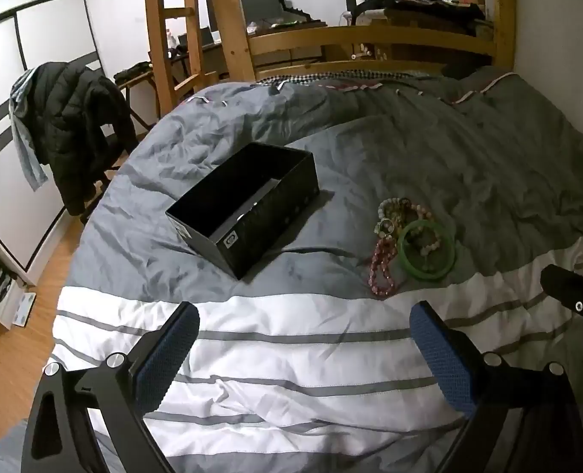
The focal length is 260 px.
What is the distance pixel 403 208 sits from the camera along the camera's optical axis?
0.323 metres

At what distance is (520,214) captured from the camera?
27.4 cm

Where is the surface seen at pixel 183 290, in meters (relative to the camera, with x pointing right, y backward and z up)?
(-0.131, -0.298, -0.066)

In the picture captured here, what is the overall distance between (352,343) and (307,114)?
1.266 feet

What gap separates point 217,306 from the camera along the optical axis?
0.272m

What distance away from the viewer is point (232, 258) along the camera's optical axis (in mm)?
278

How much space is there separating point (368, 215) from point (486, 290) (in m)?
0.174

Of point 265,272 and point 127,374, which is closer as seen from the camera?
point 127,374

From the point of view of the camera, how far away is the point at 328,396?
192 millimetres

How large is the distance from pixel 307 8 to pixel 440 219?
6.713 ft

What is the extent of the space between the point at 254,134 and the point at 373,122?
222mm

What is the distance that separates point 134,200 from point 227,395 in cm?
38.1

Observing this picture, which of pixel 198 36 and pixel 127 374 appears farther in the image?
pixel 198 36

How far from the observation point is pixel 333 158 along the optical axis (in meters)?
0.401

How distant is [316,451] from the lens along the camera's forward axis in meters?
0.154

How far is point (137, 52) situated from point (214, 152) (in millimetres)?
2265

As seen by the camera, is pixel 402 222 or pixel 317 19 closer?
pixel 402 222

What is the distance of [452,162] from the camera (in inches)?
14.42

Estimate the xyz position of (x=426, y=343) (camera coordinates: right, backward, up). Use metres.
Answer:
(0.052, -0.087, -0.042)

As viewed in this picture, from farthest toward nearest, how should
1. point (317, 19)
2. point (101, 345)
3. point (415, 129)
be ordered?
point (317, 19) → point (415, 129) → point (101, 345)

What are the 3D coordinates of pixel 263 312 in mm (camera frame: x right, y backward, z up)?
(-28, -254, -75)

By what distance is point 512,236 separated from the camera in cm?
25.6

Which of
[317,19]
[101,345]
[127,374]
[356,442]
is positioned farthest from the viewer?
[317,19]
